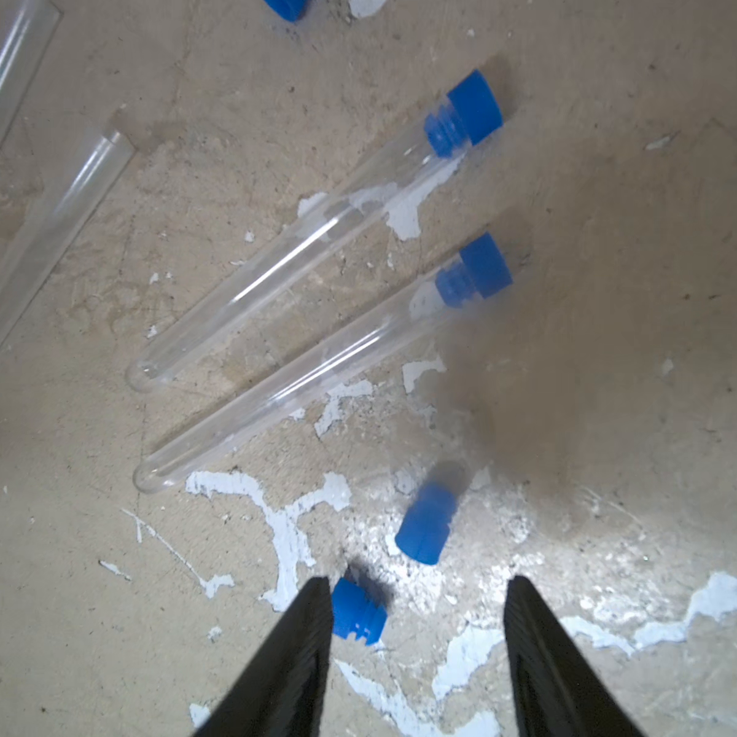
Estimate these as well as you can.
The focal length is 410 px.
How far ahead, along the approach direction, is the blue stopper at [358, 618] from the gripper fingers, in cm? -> Approximately 2.8 cm.
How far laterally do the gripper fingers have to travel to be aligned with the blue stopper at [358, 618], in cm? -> It comes to 2.0 cm to the left.
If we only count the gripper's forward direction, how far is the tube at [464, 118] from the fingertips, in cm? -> The tube at [464, 118] is 7.2 cm ahead.
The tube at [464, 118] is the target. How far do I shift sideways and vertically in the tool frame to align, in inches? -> You'd move 0.5 in to the right and 3.7 in up.
